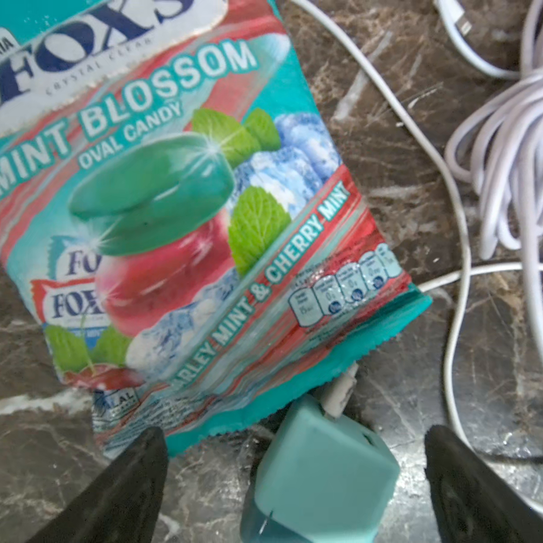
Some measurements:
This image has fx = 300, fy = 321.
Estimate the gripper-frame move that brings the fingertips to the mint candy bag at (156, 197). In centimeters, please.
It's 4.2 centimeters left, 6.5 centimeters up and 3.3 centimeters forward in the gripper's frame.

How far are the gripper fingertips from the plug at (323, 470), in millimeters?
Close to 14 millimeters.

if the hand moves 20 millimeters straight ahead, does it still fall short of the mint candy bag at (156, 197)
yes

